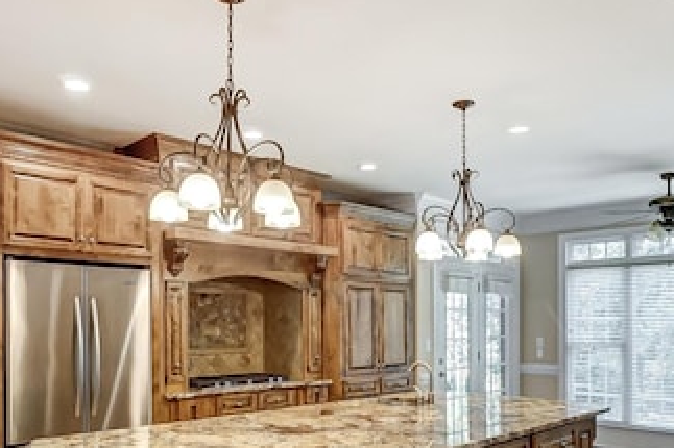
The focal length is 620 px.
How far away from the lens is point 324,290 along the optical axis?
17.4 feet

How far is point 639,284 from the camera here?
6.63 meters

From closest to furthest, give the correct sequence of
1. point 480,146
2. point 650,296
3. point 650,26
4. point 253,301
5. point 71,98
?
point 650,26 → point 71,98 → point 480,146 → point 253,301 → point 650,296

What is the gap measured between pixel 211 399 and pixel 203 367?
0.77 m

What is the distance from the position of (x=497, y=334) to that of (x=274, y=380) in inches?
134

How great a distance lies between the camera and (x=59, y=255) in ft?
12.2

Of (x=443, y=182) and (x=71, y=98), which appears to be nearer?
(x=71, y=98)

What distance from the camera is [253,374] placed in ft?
17.4

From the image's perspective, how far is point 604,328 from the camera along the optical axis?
6843mm

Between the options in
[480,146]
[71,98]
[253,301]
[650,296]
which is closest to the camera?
[71,98]

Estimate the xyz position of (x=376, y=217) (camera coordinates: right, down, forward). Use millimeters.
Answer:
(365, -37, 5757)

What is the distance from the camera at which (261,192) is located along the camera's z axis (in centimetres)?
251

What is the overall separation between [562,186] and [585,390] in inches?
99.5

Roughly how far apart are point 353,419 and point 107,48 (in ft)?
6.90

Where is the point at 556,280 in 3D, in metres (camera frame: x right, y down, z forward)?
(2.59, 0.69, 7.30)

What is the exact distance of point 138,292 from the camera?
13.2 feet

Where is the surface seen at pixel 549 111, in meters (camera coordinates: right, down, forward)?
(1.29, -0.66, 3.87)

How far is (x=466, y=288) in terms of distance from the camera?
6.85 m

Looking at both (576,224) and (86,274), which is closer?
(86,274)

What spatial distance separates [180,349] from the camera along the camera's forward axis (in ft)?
13.8

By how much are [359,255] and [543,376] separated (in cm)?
323

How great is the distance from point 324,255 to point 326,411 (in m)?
2.11

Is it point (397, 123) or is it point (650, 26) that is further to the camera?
point (397, 123)
